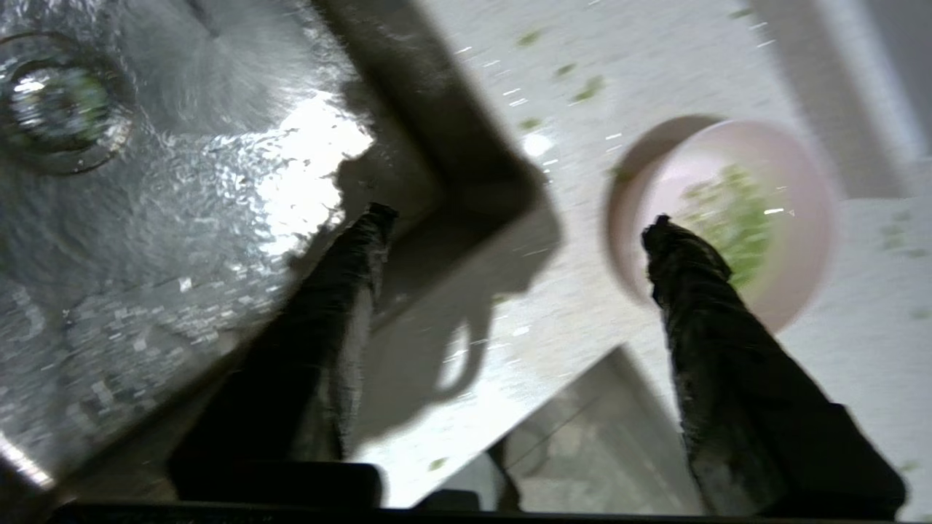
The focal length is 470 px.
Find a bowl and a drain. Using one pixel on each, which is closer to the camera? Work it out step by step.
Bowl: at (784, 162), depth: about 27.4 cm
Drain: at (66, 97), depth: about 40.8 cm
Depths: 27.4 < 40.8
Answer: bowl
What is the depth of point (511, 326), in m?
0.29
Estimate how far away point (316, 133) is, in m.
0.45
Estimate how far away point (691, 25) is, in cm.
28.7
